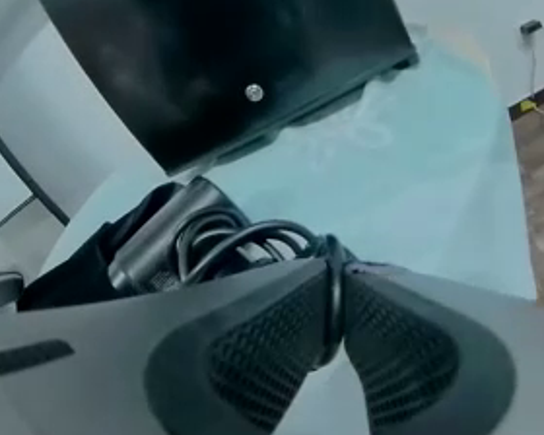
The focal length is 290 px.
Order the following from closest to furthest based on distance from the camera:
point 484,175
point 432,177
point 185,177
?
1. point 484,175
2. point 432,177
3. point 185,177

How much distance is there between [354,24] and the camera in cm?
26.5

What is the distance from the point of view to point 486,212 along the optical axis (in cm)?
17.5

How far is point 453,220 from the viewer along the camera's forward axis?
174 mm

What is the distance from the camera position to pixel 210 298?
8.7 centimetres

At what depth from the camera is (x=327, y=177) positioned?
10.95 inches

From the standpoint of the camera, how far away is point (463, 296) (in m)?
0.07

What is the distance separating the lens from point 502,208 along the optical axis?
0.18 meters

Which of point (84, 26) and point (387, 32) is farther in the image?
point (84, 26)

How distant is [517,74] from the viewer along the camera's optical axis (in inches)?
30.94

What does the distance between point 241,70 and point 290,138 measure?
107 mm

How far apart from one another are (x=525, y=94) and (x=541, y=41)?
9.17 inches

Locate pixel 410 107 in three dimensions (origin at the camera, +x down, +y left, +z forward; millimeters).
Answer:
(-107, -141, 261)

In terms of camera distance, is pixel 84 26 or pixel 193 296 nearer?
pixel 193 296

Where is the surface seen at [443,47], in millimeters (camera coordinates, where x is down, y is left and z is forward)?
(-203, -213, 278)

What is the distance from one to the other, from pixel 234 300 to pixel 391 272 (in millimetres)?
52

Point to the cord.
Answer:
(247, 251)

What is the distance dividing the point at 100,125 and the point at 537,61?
1.82m
